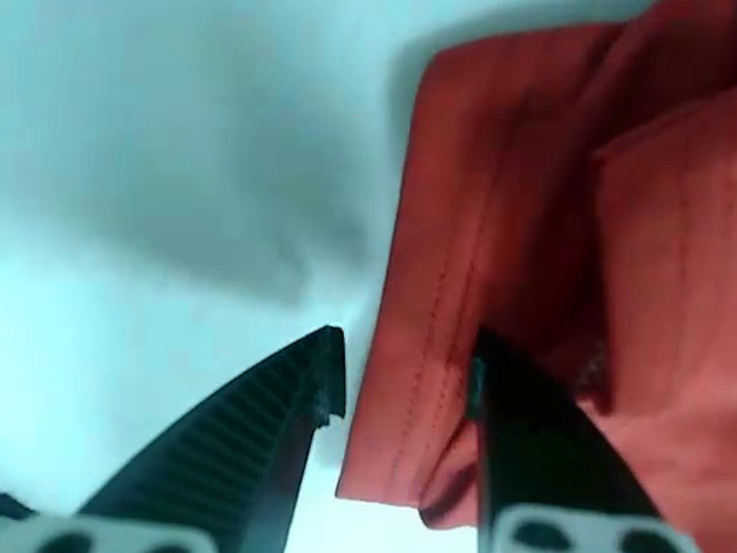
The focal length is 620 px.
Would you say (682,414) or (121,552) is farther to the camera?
(682,414)

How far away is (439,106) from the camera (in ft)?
0.357

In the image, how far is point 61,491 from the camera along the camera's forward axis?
15.6 cm

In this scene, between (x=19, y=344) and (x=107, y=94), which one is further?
(x=19, y=344)

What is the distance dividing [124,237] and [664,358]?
11.0 cm

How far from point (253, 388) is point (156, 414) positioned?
4.6 cm

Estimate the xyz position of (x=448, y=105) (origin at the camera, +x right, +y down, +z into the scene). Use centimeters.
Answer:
(1.4, -3.0, 10.9)

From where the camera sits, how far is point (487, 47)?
10.4 centimetres

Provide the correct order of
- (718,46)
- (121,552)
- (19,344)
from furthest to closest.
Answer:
(19,344)
(718,46)
(121,552)

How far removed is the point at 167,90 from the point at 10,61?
2.7 centimetres

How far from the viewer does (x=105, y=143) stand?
0.114 meters

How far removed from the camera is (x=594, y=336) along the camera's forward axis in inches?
4.95

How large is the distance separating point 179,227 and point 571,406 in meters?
0.080

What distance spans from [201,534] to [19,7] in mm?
89

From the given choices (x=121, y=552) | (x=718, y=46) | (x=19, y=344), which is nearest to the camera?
(x=121, y=552)

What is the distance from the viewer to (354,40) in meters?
0.104

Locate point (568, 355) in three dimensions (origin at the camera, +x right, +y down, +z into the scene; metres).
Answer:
(0.041, 0.016, 0.128)

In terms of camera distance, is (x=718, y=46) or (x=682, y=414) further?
(x=682, y=414)

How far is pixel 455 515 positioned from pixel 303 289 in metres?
0.068

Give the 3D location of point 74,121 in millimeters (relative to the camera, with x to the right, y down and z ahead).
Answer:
(-53, -28, 113)

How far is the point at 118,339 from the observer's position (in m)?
0.135

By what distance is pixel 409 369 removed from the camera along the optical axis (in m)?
0.134

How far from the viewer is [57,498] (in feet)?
0.515
